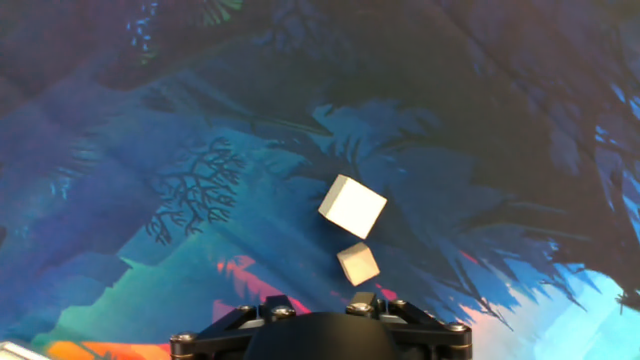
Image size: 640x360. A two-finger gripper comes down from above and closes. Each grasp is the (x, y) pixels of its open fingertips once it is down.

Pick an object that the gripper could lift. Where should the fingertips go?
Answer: [[315, 185], [379, 222]]

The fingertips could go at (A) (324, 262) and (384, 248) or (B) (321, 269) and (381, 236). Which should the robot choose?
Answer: A

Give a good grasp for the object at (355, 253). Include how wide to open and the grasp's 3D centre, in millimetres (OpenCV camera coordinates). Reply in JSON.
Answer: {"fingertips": [[328, 274], [382, 247]], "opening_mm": 43, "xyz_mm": [23, 53, 320]}

